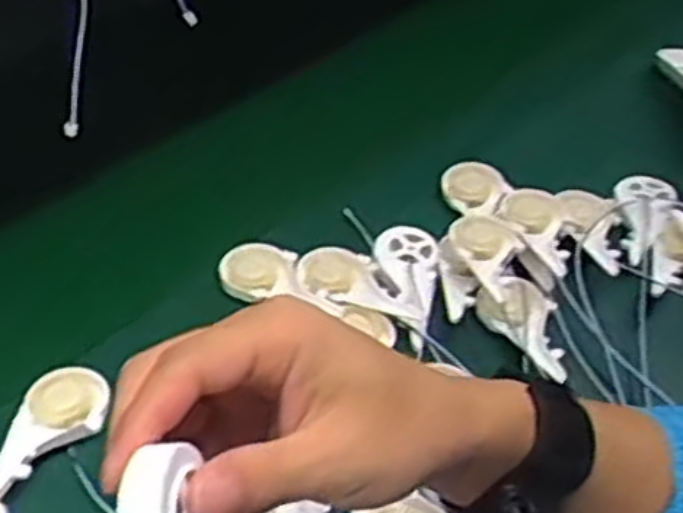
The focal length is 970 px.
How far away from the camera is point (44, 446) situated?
0.523m

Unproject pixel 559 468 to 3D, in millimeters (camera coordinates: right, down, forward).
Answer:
(86, 84, 378)

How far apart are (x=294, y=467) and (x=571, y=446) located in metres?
0.131

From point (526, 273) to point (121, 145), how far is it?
1987 millimetres

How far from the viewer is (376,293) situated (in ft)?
2.004

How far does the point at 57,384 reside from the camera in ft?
1.826

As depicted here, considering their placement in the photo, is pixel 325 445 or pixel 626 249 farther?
pixel 626 249

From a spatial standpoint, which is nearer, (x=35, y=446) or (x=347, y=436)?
(x=347, y=436)

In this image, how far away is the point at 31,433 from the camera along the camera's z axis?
537mm

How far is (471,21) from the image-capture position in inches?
46.84

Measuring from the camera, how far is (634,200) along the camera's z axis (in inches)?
27.12

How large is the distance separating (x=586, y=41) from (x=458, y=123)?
171mm

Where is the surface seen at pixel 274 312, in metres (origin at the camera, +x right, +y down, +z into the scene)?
(-0.022, 0.018, 0.313)

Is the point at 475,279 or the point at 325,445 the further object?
the point at 475,279

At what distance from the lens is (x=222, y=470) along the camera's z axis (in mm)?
283

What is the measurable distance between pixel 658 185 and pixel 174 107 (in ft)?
5.839

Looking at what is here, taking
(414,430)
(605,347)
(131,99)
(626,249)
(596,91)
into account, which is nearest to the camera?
(414,430)

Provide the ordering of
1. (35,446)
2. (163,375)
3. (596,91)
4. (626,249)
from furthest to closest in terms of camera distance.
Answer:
(596,91) → (626,249) → (35,446) → (163,375)

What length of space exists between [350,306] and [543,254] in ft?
0.428

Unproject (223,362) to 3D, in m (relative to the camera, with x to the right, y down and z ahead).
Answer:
(-0.037, 0.033, 0.304)

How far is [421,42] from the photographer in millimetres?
1138

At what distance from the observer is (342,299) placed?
2.010 ft

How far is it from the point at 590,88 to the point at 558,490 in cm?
68.4
